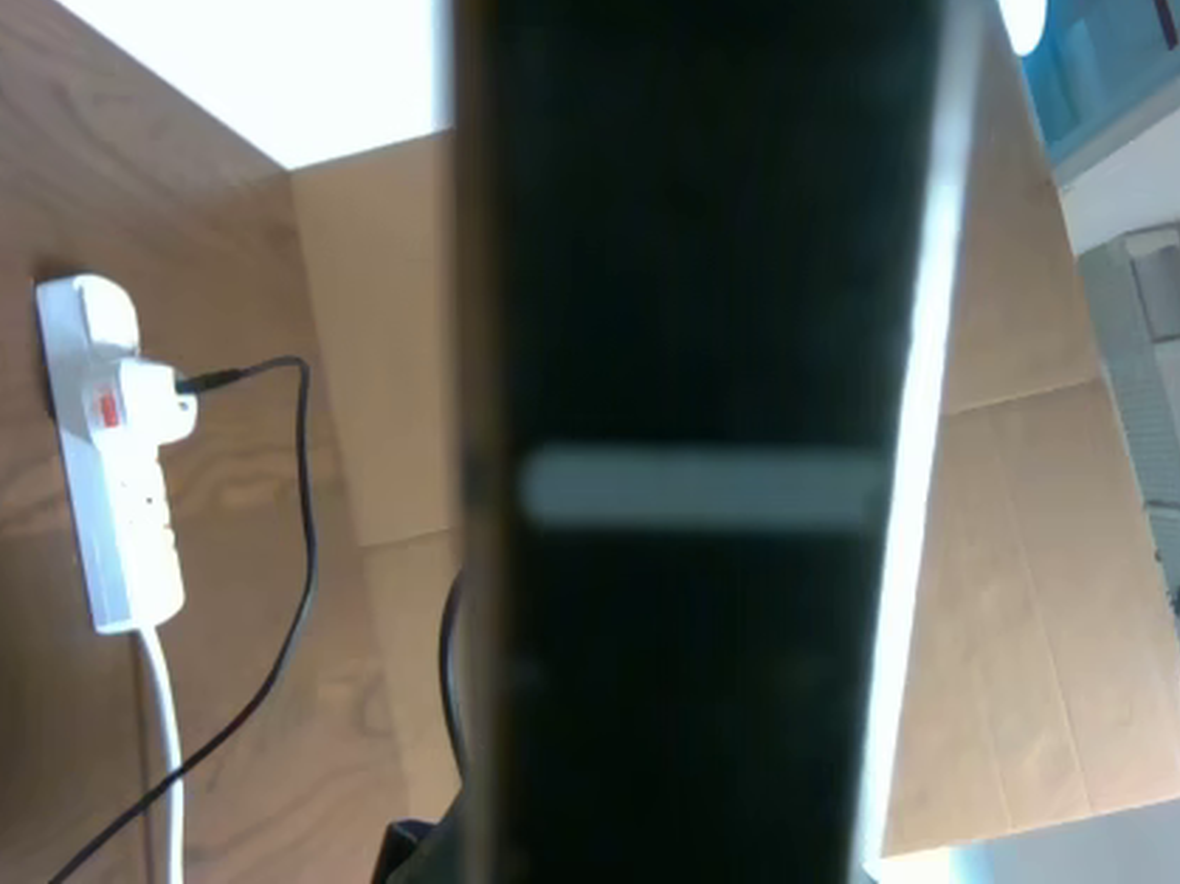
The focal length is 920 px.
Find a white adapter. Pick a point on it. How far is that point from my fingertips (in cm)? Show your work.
Where the fingertips would meet: pixel (631, 701), depth ~ 9.5 cm
White adapter: pixel (122, 409), depth ~ 50.4 cm
Forward = object depth - fingertip depth = 50.4 - 9.5 = 40.9 cm
Right of the fingertips ~ -28.7 cm
Down from the fingertips ~ -1.6 cm
Straight-line distance = sqrt(forward**2 + right**2 + down**2) = sqrt(40.9**2 + (-28.7)**2 + (-1.6)**2) = 50.0 cm
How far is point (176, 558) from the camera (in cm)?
56.4
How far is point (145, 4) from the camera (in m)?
0.651
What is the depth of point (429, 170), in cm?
99.5
